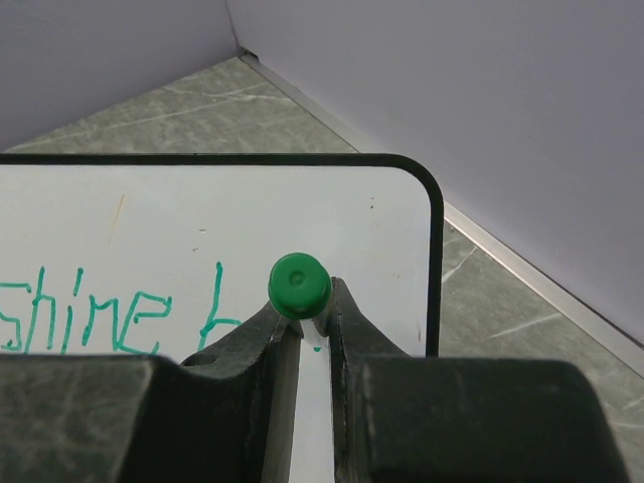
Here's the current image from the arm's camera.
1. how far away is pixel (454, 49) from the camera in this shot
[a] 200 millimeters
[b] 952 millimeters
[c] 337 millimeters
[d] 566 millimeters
c
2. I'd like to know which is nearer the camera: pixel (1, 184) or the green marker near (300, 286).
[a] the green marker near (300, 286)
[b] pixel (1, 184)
a
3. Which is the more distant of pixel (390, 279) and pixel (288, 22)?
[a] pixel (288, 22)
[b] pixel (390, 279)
a
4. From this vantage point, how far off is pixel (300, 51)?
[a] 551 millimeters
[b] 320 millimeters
a
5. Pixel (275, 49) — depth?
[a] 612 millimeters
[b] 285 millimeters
a
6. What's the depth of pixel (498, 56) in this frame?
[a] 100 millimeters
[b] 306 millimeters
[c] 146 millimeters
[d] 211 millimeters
b
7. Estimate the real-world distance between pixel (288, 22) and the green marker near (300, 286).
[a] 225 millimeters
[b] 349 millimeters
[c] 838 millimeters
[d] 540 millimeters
d
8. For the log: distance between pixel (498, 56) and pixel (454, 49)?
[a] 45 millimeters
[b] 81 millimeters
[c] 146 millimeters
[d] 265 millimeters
a
